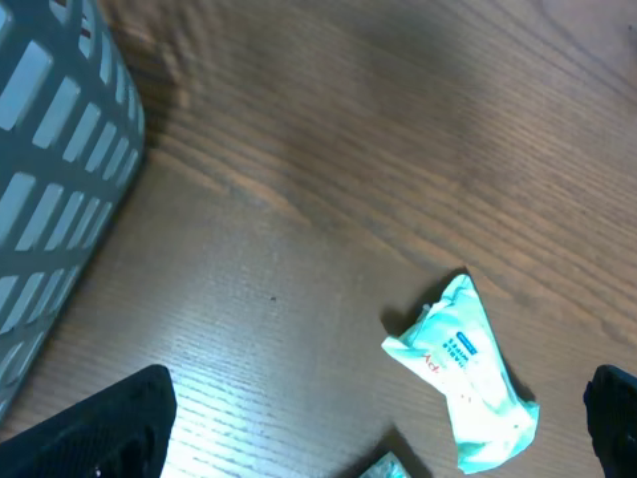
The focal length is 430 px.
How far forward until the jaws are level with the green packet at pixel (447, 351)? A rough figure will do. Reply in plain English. Something like 15 centimeters.
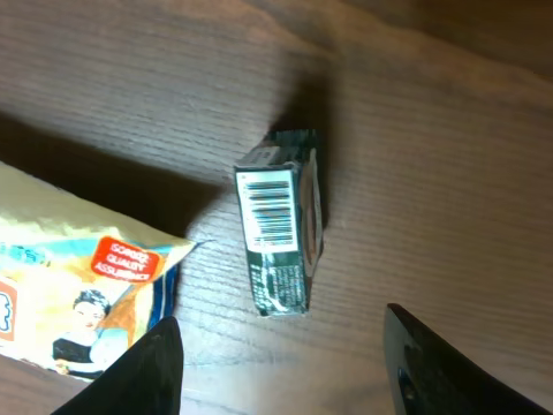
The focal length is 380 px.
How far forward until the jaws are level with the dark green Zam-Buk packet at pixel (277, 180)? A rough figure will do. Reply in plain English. Something like 4 centimeters.
